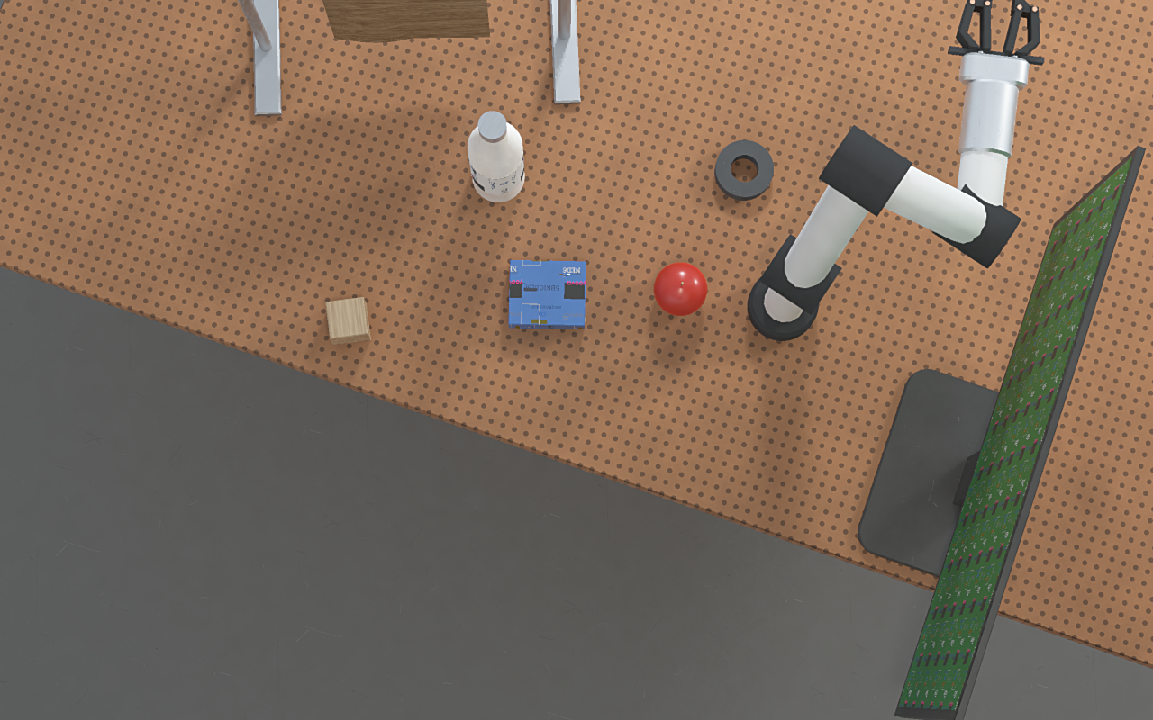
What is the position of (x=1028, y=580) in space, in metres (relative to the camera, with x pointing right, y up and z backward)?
(0.504, -0.246, -2.400)

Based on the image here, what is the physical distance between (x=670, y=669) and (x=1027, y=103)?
1063 mm

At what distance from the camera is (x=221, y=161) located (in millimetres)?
2465

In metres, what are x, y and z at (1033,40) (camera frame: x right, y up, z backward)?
(0.452, 0.316, -2.126)

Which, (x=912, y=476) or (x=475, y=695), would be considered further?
(x=475, y=695)

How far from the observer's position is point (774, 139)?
2.474 m

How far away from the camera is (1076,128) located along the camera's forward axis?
247.9cm

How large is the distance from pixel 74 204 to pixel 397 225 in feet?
1.213

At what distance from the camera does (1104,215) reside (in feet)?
6.618

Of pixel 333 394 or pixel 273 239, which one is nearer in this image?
pixel 273 239

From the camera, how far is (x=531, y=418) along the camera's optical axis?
95.39 inches

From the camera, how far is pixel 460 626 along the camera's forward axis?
3.142 m

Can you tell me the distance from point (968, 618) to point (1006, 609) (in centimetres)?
42.1

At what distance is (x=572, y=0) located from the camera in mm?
2484

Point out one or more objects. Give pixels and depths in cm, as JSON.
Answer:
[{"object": "box", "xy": [547, 294], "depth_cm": 241.7}, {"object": "cube", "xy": [348, 320], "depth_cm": 239.5}]

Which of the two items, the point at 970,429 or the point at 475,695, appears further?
the point at 475,695

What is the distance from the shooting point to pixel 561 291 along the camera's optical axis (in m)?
2.418

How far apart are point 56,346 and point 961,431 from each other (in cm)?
144.1
